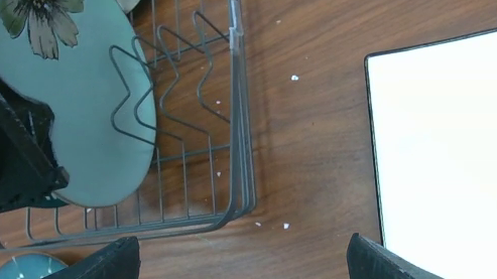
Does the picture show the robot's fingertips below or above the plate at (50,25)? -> Below.
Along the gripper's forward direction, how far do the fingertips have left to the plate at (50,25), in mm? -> 218 mm.
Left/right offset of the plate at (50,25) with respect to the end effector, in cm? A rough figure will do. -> 15 cm to the left.
